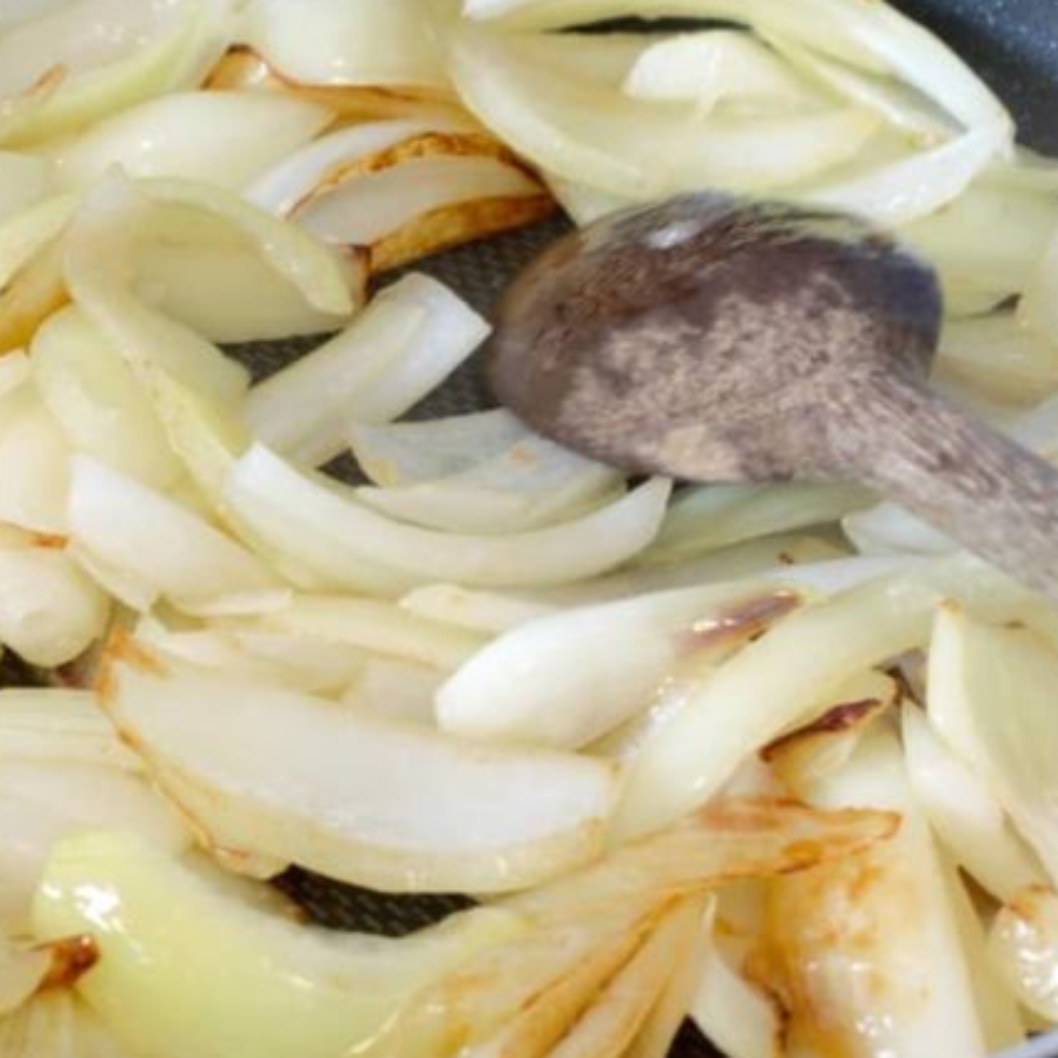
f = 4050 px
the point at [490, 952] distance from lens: 41 cm
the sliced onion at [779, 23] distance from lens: 52 cm
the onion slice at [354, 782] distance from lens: 43 cm
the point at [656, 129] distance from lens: 51 cm
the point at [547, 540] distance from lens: 46 cm
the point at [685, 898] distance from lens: 41 cm
